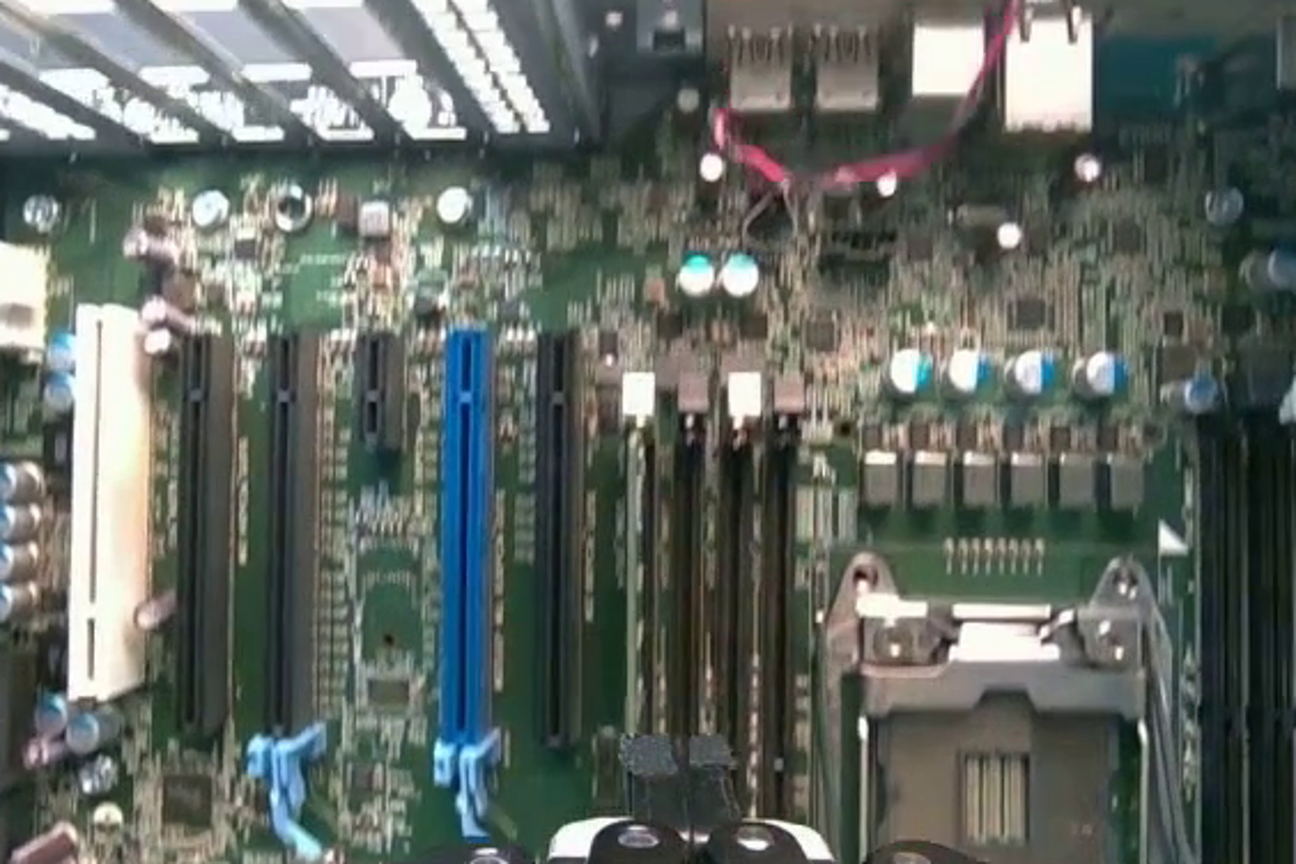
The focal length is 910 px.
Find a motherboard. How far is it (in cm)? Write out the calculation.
Position in the image: (465, 472)
Endpoints: (4, 542), (1194, 515)
Size in the image = sqrt((1194 - 4)^2 + (542 - 515)^2) = 1190 px
Actual size ≈ 27.0 cm
Distance from the camera = focal length * actual size / size in the image = 910 * 27.0 / 1190 = 20.6 cm
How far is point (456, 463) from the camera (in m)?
0.198
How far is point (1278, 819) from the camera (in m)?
0.192
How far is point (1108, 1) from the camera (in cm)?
17.3
